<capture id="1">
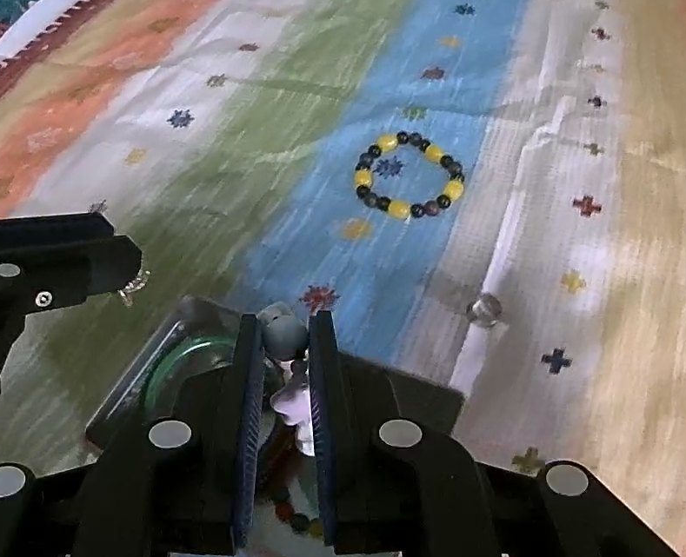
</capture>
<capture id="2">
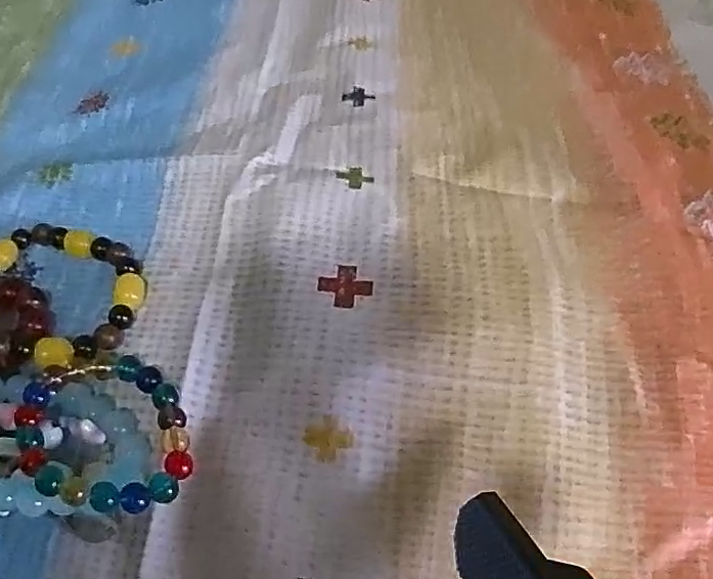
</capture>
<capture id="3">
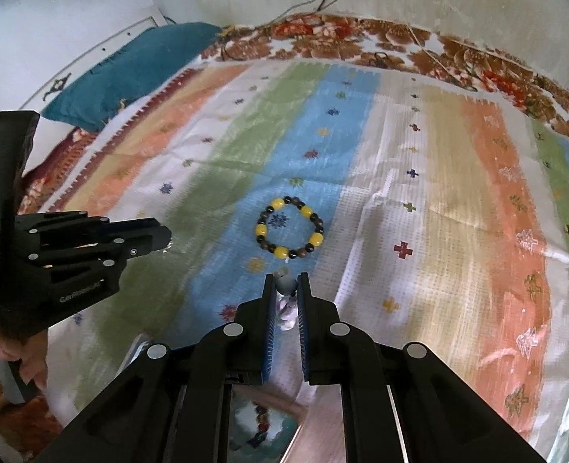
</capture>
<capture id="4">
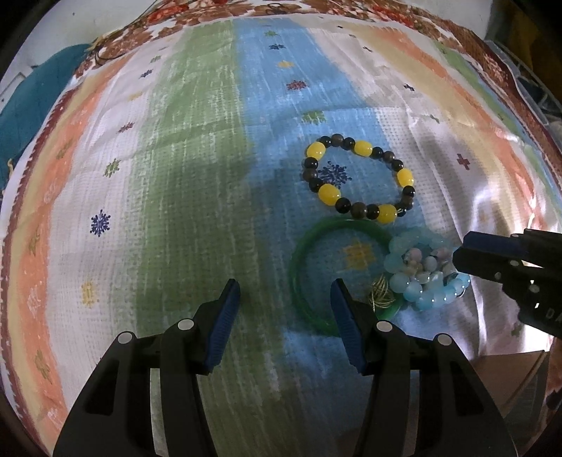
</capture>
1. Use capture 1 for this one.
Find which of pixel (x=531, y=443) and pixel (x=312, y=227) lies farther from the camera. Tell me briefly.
It would be pixel (x=312, y=227).
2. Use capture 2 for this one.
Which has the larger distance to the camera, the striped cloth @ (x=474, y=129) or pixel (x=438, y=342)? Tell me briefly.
Probably the striped cloth @ (x=474, y=129).
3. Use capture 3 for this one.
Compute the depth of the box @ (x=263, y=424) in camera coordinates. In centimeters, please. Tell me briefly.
Roughly 16.7 centimeters.
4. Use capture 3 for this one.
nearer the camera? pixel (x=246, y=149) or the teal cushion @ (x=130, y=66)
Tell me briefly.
Pixel (x=246, y=149) is nearer.
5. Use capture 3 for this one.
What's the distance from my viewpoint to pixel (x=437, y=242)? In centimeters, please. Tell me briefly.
It's about 23.0 centimeters away.
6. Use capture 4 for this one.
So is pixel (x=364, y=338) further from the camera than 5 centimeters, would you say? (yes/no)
yes
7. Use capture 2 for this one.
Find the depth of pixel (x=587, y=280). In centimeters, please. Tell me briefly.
Roughly 24.7 centimeters.
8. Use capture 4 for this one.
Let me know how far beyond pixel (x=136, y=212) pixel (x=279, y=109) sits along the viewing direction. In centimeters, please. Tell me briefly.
About 3.5 centimeters further away.
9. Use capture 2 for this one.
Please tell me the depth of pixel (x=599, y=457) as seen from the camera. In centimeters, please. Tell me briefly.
20.7 centimeters or so.
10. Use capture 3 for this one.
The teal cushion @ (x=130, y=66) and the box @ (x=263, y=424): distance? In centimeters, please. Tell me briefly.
About 91.3 centimeters apart.
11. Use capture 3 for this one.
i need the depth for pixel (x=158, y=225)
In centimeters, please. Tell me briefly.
That's 18.2 centimeters.
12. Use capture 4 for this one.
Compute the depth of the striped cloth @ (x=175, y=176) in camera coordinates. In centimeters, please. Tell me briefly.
Roughly 14.4 centimeters from the viewpoint.
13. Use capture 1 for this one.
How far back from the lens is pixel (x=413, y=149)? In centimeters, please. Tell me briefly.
That's 38.1 centimeters.
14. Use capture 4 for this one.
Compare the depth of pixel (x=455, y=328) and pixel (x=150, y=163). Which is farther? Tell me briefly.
Pixel (x=150, y=163) is farther.
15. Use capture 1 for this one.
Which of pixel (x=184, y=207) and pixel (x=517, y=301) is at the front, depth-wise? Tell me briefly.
Pixel (x=517, y=301) is closer.
